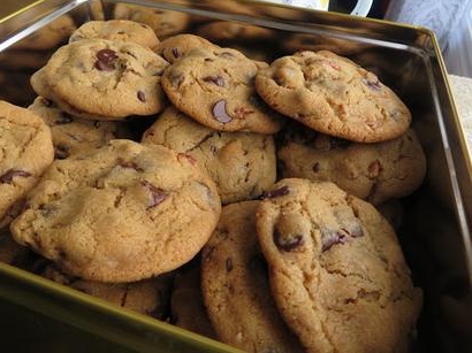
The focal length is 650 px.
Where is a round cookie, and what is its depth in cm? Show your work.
Location: (121, 213)
Endpoints: (10, 227), (218, 201)
Size in the image = sqrt((218 - 10)^2 + (227 - 201)^2) = 210 px
True size: about 7.0 cm
Depth = focal length * true size / size in the image = 650 * 7.0 / 210 = 21.7 cm
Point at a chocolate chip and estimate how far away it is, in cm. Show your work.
Location: (13, 175)
Endpoints: (0, 179), (29, 173)
Size in the image = sqrt((29 - 0)^2 + (179 - 173)^2) = 30 px
True size: about 1.0 cm
Depth = focal length * true size / size in the image = 650 * 1.0 / 30 = 21.7 cm
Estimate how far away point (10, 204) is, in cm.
22.7
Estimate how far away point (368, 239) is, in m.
0.233
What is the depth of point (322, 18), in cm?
29.8
